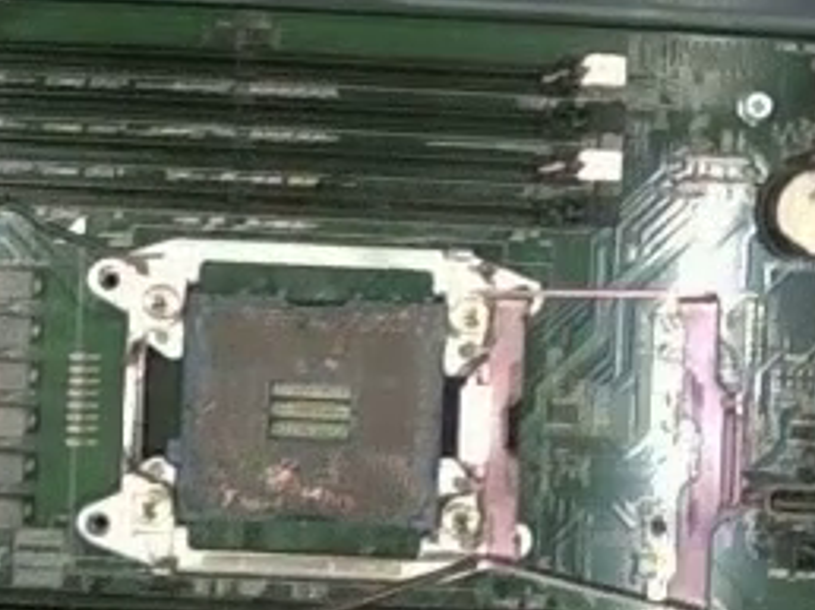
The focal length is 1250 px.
the cpu socket at <307, 434> width (real): 86 mm
depth at the cpu socket at <307, 434>: 286 mm
viewer distance to the motherboard at <67, 327>: 288 mm
distance the cpu socket at <307, 434> to the motherboard at <67, 327>: 60 mm
